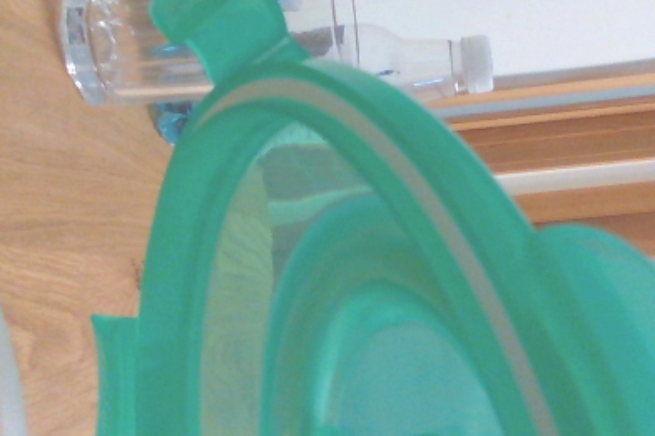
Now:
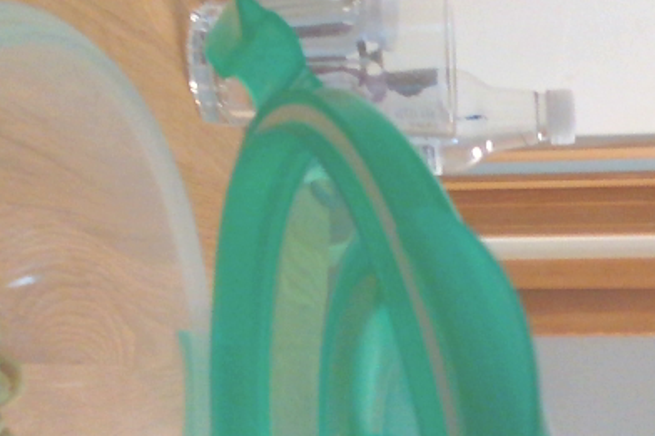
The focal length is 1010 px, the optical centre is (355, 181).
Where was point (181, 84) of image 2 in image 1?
[54, 67]
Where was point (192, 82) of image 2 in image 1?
[70, 64]
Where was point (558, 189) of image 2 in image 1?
[524, 123]
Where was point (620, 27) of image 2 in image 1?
out of view
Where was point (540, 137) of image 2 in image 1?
[457, 87]
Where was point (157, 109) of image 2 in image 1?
[26, 99]
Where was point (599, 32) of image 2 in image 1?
out of view
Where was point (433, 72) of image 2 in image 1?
[326, 38]
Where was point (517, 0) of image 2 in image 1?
out of view
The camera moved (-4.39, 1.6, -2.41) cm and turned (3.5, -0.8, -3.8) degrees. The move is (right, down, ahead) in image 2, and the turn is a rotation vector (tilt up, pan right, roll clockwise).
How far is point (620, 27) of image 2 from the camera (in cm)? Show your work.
Match in image 1: out of view, so can't triangulate
Estimated depth ≈ 91.7 cm
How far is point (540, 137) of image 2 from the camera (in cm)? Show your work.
Match in image 1: (457, 87)
Lens distortion: small
Without the rotation = (457, 87) rotated by (-3.5, 0.8, 3.8) degrees = (475, 156)
Disparity in x = 475 - 540 = -65 px
Pixels from centre = 475 - 355 = 120 px
Depth = (focal length × move right - pixels from centre × move ahead) / disparity = (1010 × (-4.39) - 120 × (-2.41)) / (-65) = (-4433.9 - (-289.2)) / (-65) = -4144.7 / (-65) = 63.8 cm
